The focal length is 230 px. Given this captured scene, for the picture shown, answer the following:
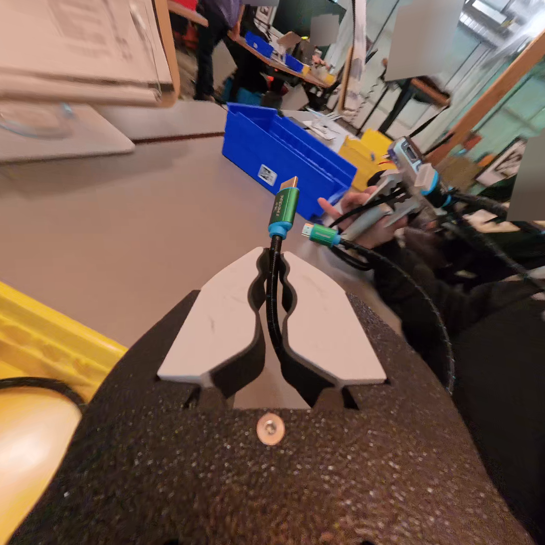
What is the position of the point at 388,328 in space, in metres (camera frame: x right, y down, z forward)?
(0.040, 0.019, 0.078)

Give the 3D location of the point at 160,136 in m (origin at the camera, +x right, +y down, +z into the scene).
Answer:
(-0.234, -0.286, 0.479)

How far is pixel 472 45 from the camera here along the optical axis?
475.1cm

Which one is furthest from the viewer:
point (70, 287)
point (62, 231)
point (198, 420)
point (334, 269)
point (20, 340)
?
point (334, 269)

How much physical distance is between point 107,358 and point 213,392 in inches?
4.00

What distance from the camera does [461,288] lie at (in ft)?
3.760

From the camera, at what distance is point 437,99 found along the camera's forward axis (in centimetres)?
218.5

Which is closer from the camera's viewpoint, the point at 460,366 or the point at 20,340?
the point at 20,340

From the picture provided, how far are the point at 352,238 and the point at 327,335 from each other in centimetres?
34.3

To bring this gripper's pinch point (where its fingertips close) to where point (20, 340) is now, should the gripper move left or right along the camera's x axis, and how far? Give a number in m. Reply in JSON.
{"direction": "left", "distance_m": 0.153}

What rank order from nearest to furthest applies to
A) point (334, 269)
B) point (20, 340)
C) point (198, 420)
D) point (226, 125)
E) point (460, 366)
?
1. point (198, 420)
2. point (20, 340)
3. point (460, 366)
4. point (334, 269)
5. point (226, 125)

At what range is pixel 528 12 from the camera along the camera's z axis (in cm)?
349.1

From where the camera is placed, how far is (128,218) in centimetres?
30.8

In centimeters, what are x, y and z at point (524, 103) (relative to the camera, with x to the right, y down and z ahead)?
(534.4, -357.6, 484.5)

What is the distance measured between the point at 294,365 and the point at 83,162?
43.4 centimetres

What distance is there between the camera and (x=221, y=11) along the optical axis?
2.312m

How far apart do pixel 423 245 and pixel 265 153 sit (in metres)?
1.030

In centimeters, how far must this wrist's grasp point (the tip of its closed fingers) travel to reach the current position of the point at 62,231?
26.5

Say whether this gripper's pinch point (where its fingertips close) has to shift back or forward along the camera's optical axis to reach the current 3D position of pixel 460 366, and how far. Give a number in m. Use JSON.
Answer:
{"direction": "forward", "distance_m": 0.172}

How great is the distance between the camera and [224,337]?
7.4 centimetres

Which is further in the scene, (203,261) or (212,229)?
(212,229)

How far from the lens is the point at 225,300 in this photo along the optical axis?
8.9cm

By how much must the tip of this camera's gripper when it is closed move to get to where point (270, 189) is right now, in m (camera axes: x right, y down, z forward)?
(-0.003, -0.179, 0.381)

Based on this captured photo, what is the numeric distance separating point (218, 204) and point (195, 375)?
389mm

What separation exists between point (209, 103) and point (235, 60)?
9.483 ft

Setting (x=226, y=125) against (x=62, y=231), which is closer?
(x=62, y=231)

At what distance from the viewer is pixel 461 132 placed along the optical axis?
9.765 ft
